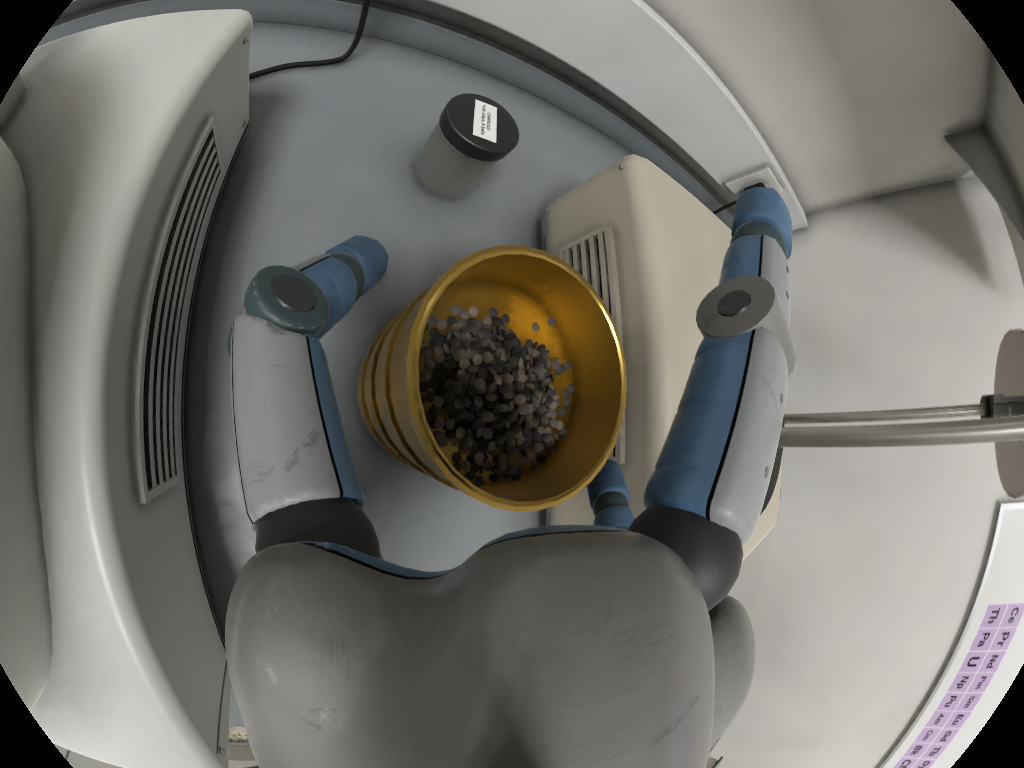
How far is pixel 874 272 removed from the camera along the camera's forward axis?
38.5 cm

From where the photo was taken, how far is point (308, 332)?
6.8cm

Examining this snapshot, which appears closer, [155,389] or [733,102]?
[155,389]

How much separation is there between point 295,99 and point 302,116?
24 mm

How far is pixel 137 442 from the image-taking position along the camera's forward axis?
0.262 ft

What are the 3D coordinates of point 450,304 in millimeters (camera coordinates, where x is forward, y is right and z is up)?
(156, -28, 36)

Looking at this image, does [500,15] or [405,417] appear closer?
[405,417]

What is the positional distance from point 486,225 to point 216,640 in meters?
0.372

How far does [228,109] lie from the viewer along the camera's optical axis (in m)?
0.109

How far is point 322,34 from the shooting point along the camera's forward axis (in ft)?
0.616

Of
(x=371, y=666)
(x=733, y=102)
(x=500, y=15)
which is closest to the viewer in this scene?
(x=371, y=666)

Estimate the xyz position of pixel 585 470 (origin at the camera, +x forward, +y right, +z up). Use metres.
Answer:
(0.153, 0.033, -0.039)

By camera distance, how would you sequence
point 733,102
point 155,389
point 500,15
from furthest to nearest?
point 733,102 → point 500,15 → point 155,389

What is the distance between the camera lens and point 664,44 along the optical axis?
0.210 metres

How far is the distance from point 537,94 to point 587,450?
0.418 m

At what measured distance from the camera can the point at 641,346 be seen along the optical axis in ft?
0.673

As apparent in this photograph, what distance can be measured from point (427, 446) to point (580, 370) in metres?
0.105

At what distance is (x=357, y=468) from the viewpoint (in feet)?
0.703

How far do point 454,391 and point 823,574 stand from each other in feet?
2.662

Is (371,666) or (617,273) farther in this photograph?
(617,273)

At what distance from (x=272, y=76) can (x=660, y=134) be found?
48.9 cm

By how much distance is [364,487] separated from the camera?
0.707 ft

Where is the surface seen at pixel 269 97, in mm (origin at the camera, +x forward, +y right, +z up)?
(172, -201, 238)
